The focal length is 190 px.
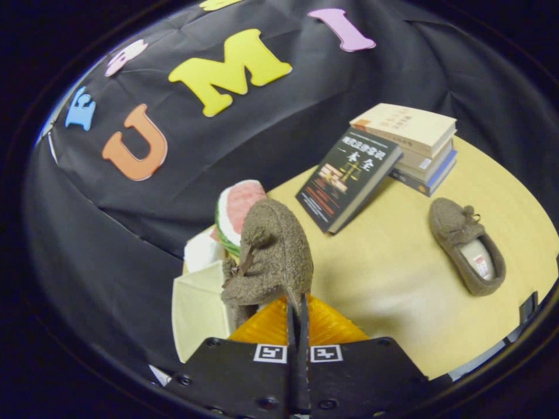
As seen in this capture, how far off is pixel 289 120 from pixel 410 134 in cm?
42.6

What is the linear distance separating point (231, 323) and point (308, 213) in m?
0.34

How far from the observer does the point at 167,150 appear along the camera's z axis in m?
0.61

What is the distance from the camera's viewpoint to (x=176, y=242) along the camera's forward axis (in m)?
0.92

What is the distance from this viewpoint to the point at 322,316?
0.10 meters

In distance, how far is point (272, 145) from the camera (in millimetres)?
666

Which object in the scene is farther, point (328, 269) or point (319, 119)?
point (319, 119)

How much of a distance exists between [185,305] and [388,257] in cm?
48.9

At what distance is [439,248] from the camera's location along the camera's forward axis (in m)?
0.25

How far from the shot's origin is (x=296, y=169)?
0.75 meters

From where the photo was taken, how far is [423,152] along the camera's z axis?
0.981 ft

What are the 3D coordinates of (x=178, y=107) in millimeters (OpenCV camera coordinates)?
(-390, -422, 510)

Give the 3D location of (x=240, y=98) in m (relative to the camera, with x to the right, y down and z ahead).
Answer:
(-0.150, -0.439, 0.529)

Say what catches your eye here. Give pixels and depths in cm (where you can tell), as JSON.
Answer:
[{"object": "black book", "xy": [349, 177], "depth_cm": 40.1}, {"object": "brown shoe", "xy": [467, 246]}]

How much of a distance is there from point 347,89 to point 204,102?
52.4 centimetres

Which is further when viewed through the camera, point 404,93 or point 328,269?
point 404,93

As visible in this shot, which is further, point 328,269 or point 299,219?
point 299,219

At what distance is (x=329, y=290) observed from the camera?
0.35 meters
